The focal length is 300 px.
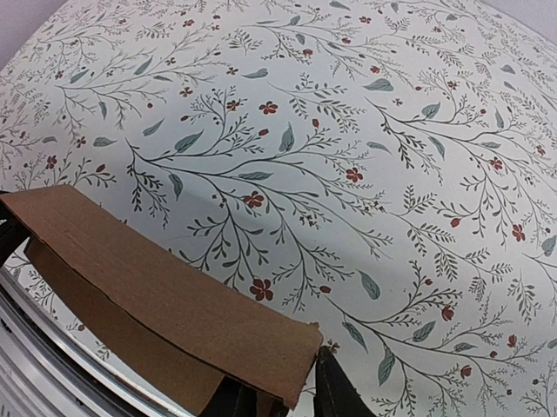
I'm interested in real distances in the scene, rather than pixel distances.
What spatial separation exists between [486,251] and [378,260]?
4.30 inches

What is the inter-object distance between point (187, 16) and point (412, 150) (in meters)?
0.34

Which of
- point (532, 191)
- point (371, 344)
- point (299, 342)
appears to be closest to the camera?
point (299, 342)

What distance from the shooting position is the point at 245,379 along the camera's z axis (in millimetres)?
72

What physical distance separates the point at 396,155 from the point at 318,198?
0.09 m

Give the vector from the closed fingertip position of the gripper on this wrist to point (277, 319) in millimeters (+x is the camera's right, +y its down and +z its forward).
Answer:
(-2, -9, 16)

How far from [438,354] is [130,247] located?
0.23 metres

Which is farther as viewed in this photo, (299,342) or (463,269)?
(463,269)

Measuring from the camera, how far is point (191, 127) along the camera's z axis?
0.27 metres

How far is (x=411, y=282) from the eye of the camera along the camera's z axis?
21.7 centimetres

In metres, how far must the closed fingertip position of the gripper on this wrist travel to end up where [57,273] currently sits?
0.13

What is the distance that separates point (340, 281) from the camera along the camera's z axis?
0.722ft

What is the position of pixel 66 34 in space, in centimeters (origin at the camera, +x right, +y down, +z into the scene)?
(-37.1, -30.0, 36.2)

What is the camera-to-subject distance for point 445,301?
0.688ft

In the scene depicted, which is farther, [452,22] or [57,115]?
[452,22]

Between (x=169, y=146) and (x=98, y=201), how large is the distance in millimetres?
88

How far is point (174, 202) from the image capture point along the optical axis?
0.809 feet

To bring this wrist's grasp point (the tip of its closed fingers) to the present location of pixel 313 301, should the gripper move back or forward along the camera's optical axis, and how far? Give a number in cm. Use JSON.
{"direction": "forward", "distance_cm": 12.2}

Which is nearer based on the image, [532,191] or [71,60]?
[532,191]

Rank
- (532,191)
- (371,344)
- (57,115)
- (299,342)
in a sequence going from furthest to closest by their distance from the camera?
(57,115) → (532,191) → (371,344) → (299,342)

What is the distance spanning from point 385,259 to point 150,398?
22.6 centimetres

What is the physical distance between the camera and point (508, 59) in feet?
1.01

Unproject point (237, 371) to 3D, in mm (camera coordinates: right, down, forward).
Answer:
(-12, 47, 75)

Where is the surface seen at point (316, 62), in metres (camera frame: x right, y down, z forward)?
(0.040, -0.157, 0.297)

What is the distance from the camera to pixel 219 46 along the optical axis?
0.31 meters

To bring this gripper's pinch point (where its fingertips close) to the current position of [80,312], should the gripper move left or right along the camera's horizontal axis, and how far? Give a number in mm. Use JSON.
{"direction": "left", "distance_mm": 106}

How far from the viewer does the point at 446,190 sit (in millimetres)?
242
